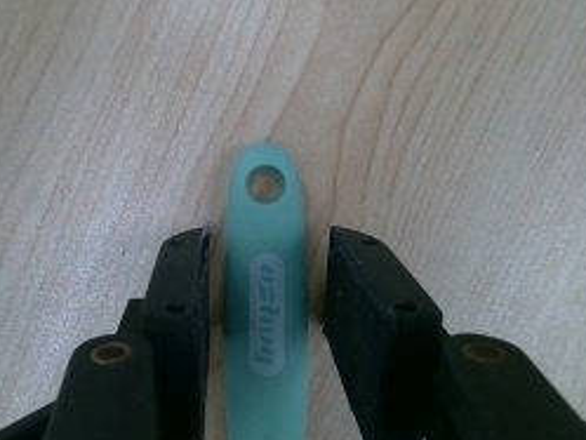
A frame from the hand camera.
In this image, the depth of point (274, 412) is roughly 9cm.
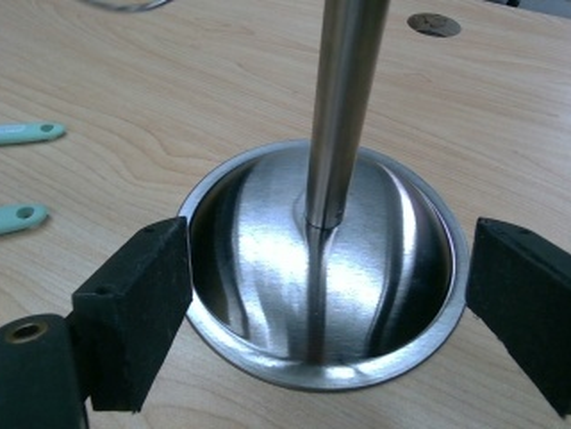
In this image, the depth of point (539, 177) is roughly 23cm.
